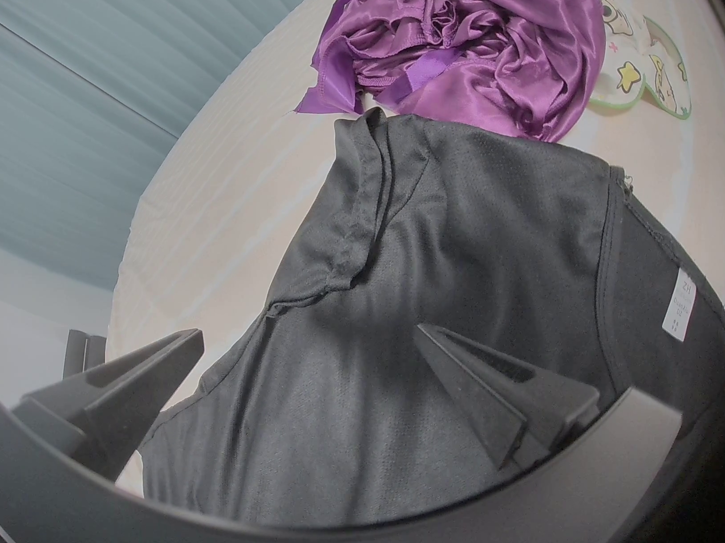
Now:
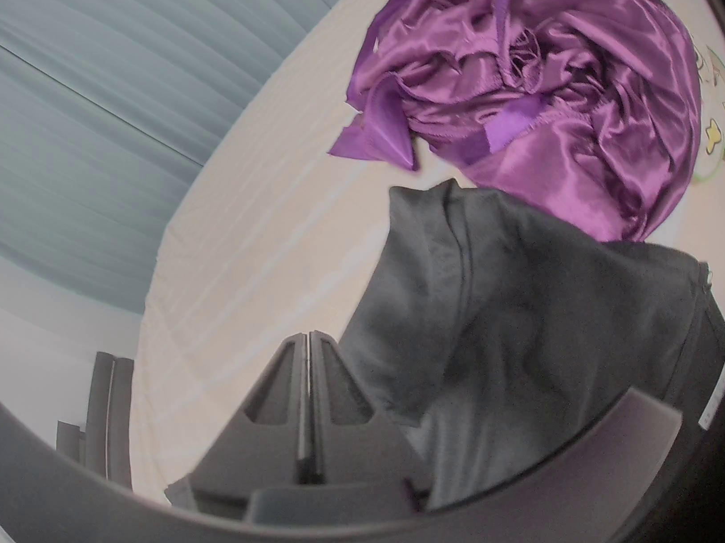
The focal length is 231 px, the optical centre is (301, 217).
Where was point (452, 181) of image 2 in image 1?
[378, 109]
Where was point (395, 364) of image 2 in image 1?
[332, 248]
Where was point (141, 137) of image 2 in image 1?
[118, 108]
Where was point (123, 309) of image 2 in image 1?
[99, 287]
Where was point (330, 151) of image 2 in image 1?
[296, 109]
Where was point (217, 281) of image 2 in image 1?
[190, 230]
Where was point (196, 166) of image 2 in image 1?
[172, 138]
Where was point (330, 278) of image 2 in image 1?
[288, 203]
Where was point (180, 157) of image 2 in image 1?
[160, 130]
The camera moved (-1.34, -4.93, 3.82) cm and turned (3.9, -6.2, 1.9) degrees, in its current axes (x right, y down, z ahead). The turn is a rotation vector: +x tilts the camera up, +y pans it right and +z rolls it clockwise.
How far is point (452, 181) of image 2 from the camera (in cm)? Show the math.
In image 1: (378, 109)
Lens distortion: too large to triangulate
Depth by eye: about 11.6 cm
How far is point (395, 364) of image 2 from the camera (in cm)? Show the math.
In image 1: (332, 248)
Lens distortion: too large to triangulate
Depth by eye: about 10.6 cm
